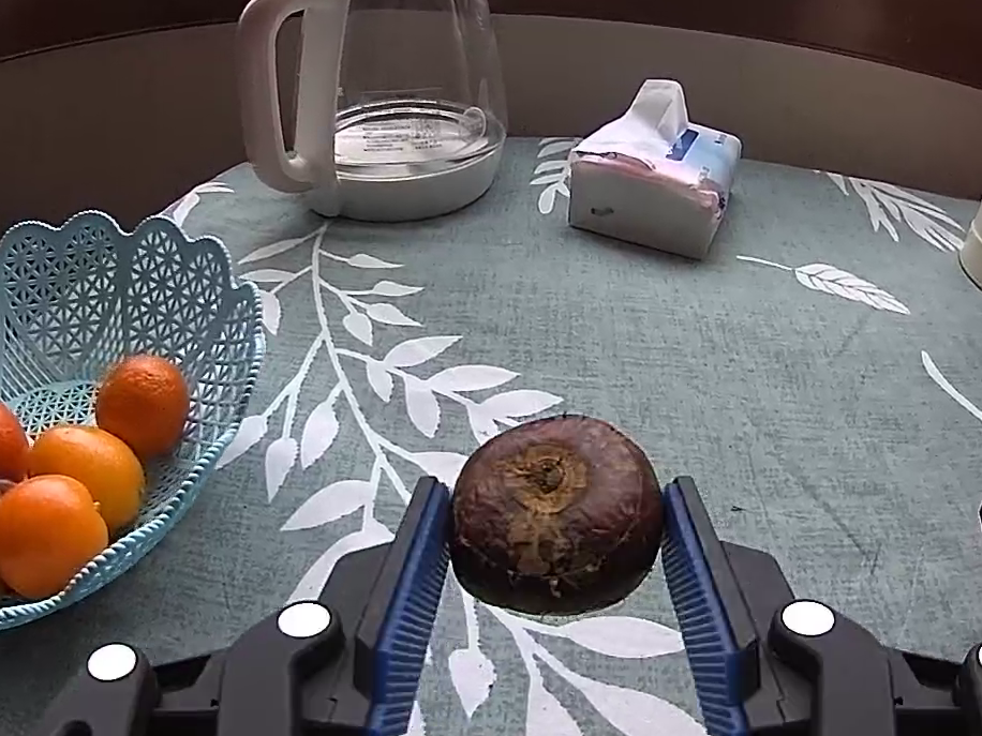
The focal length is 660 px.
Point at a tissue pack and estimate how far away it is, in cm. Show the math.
Pixel: (650, 178)
Endpoints: (580, 142), (730, 183)
Size in the image = sqrt((730 - 580)^2 + (183 - 142)^2) = 156 px
Physical size: about 9.9 cm
Depth = focal length * physical size / size in the image = 660 * 9.9 / 156 = 41.9 cm
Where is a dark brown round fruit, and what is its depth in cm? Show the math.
Pixel: (554, 507)
Endpoints: (451, 515), (661, 515)
Size in the image = 661 - 451 = 210 px
Physical size: about 3.7 cm
Depth = focal length * physical size / size in the image = 660 * 3.7 / 210 = 11.6 cm
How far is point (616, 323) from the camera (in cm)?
32.5
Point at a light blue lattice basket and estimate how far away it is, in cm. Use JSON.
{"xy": [30, 323], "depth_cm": 24.3}
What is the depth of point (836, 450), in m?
0.263
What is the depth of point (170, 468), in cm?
21.4
